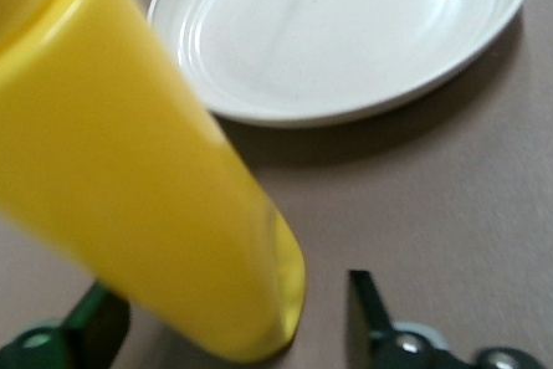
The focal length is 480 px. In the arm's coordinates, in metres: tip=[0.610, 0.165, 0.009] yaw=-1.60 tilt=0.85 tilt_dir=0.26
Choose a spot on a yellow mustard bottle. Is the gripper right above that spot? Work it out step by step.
Yellow mustard bottle: at (27, 86)
Going straight down, the gripper lands at: (241, 288)
Offset right in the image ≈ 0.013 m (measured parallel to the ground, though from here the point appears left of the landing spot)
Offset up in the image ≈ -0.014 m (measured parallel to the ground, though from here the point appears above the landing spot)
Image right, in the arm's axes = (cos(yaw), sin(yaw)) = (cos(-1.60), sin(-1.60)) = (-0.029, -1.000)
Image up, in the arm's axes = (-sin(yaw), cos(yaw)) = (1.000, -0.029)
Move = offset right × image right + offset up × image up = 0.013 × (-0.029, -1.000) + (-0.014) × (1.000, -0.029) = (-0.014, -0.013) m
New position = tip + move = (0.610, 0.165) + (-0.014, -0.013) = (0.596, 0.152) m
Length of the move = √((-0.014)² + (-0.013)²) = 0.019 m
Lined up (within 0.02 m)? 0.019 < 0.02, so yes
